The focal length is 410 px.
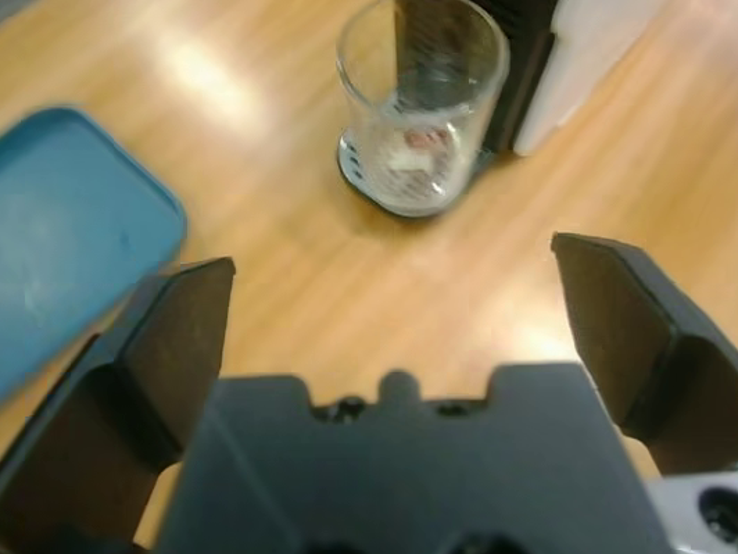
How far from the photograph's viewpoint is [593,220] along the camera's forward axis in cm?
26.3

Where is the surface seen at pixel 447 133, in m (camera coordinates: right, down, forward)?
(0.035, -0.064, 0.184)

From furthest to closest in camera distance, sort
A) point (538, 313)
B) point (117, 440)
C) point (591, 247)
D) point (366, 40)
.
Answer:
point (538, 313), point (366, 40), point (591, 247), point (117, 440)

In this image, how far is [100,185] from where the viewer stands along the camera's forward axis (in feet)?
0.96

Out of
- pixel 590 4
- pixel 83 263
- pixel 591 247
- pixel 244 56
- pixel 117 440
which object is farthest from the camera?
pixel 244 56

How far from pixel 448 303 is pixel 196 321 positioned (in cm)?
17.5

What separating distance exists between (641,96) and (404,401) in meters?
0.34

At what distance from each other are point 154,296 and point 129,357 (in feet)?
0.06

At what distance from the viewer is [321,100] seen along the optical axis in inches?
12.20

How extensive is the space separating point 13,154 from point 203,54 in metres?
0.15

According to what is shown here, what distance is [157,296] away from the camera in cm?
8.9

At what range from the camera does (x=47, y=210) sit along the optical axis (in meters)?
0.29

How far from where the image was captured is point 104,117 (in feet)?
1.04

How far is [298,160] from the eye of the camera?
0.959 feet

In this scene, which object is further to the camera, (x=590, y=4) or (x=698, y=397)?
(x=590, y=4)

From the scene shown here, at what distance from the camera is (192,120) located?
31.1cm

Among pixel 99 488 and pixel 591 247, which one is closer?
pixel 99 488

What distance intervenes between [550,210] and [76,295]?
306 millimetres

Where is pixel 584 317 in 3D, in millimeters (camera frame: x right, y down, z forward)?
(54, 10, 99)

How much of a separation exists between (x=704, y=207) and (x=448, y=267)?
0.17 m

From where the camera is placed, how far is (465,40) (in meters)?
0.20

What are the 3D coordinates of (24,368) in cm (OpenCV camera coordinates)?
(-20.2, 5.4, 24.7)
